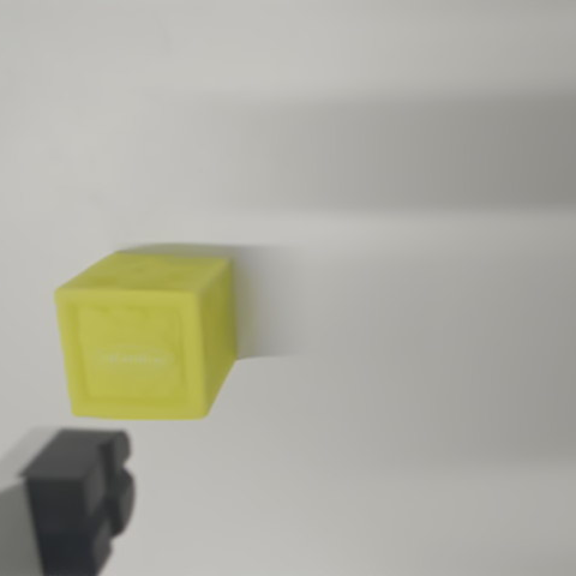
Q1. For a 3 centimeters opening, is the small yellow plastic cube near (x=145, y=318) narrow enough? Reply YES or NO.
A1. NO

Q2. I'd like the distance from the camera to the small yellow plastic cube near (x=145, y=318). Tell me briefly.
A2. In camera coordinates, the small yellow plastic cube near (x=145, y=318) has a depth of 23.7 centimeters.

